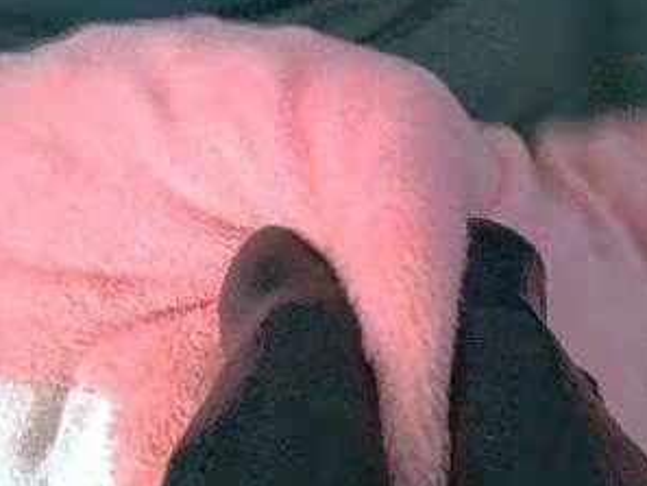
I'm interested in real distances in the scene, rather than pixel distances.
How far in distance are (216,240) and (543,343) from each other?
0.182 ft

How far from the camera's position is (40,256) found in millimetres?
130

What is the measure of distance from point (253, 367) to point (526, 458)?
0.84 inches

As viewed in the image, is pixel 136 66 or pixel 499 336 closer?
pixel 499 336

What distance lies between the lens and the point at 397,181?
3.51 inches

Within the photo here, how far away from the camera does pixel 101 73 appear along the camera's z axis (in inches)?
5.42

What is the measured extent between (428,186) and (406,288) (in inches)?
0.67

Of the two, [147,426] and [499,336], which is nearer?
[499,336]

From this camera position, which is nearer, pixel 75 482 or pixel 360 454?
pixel 360 454

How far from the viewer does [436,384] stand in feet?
0.227

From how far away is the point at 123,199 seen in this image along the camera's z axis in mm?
125

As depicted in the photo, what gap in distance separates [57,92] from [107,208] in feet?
0.088

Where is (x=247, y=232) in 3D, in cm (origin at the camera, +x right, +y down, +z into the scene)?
(-1.0, -0.1, 11.1)

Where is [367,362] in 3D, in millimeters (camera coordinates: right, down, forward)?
(3, 10, 71)

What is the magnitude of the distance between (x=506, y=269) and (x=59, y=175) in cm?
7.9

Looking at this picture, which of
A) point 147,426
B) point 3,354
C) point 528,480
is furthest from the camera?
point 3,354

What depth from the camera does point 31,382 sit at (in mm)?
128

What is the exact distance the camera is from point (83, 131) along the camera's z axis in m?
0.134

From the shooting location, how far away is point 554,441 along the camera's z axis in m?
0.062

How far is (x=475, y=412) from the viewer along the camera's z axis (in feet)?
0.212

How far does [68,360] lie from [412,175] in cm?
6.1

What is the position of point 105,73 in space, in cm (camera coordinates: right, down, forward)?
(-3.4, -2.7, 13.7)

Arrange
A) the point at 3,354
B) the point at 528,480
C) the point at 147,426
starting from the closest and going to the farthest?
the point at 528,480, the point at 147,426, the point at 3,354
